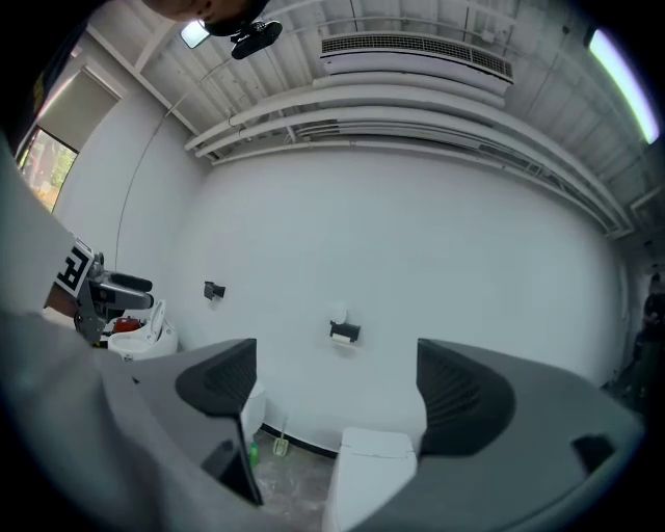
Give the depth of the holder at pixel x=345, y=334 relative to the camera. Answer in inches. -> About 33.1in.
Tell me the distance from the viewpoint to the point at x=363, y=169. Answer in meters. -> About 1.125m.
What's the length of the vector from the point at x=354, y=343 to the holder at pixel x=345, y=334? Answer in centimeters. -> About 9.2cm.
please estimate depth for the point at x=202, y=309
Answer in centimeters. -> About 118.2cm.
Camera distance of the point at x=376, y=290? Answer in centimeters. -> About 89.8cm.
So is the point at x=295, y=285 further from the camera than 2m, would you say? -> No.
